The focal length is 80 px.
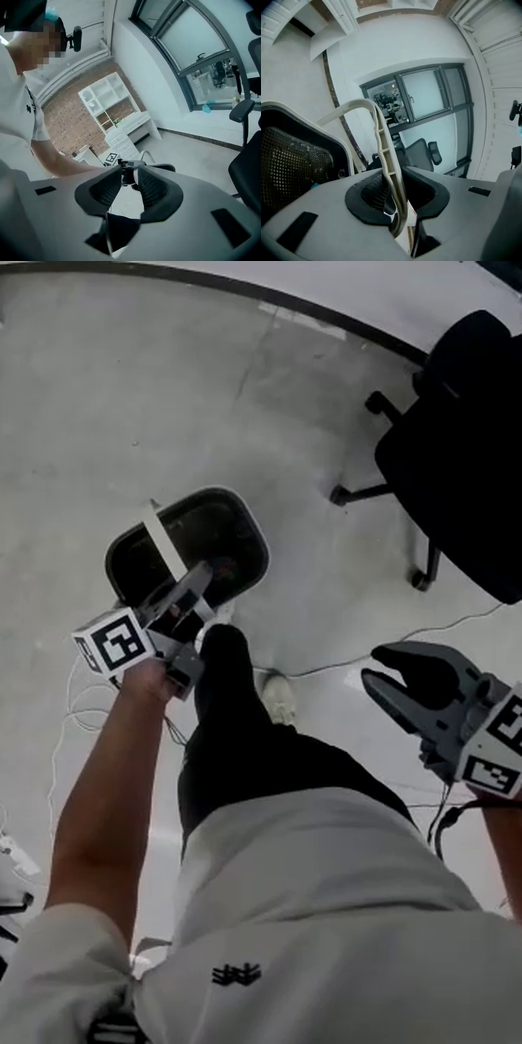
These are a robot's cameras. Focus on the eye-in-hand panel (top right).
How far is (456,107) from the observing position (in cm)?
115.5

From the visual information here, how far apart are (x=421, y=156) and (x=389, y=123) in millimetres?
776

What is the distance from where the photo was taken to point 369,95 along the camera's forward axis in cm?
127.7

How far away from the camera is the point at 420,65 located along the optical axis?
0.925 meters

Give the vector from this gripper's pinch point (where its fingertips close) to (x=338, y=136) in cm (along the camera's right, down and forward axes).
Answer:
(-66.7, 1.8, 74.5)

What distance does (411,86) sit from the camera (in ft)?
3.806

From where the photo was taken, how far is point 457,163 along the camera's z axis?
5.378ft

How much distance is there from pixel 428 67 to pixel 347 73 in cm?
122.1

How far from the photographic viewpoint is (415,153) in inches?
35.60

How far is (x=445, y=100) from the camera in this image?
3.898ft

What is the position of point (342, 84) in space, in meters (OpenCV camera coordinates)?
(-0.645, -0.597, 0.828)

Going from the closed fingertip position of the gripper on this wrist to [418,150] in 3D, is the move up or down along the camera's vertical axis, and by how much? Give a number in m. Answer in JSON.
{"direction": "down", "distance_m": 0.193}

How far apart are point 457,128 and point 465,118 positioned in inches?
12.26

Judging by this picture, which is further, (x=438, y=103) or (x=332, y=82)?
(x=438, y=103)

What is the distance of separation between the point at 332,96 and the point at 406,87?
1.079 metres

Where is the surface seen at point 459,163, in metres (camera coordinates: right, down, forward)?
(1.904, 0.927, 1.632)

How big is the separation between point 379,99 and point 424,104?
0.782 meters

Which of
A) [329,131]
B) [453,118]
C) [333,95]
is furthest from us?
[453,118]

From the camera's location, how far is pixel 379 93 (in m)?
1.275

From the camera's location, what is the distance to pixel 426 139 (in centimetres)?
140.4

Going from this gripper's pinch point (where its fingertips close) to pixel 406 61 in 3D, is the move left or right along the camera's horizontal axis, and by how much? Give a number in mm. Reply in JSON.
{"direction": "right", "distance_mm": 167}

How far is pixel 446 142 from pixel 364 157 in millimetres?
1634

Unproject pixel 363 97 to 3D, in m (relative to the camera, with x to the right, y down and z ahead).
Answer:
(-0.446, -0.517, 1.122)

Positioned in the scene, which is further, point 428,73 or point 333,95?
point 428,73

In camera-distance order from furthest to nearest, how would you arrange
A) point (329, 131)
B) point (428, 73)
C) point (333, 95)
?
point (428, 73), point (333, 95), point (329, 131)

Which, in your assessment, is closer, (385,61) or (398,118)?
(385,61)

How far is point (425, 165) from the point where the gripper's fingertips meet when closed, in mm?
983
